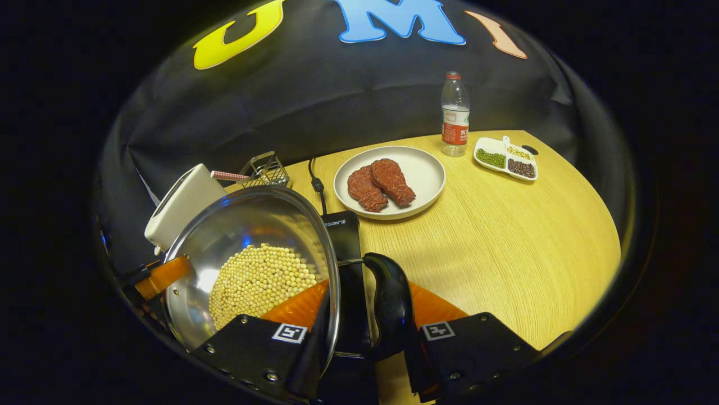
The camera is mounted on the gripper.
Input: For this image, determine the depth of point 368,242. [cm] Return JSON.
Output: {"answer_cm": 26.8}
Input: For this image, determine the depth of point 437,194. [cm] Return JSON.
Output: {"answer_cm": 26.3}
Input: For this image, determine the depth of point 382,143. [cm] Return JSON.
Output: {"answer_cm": 47.5}
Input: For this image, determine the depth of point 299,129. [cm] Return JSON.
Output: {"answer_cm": 41.6}
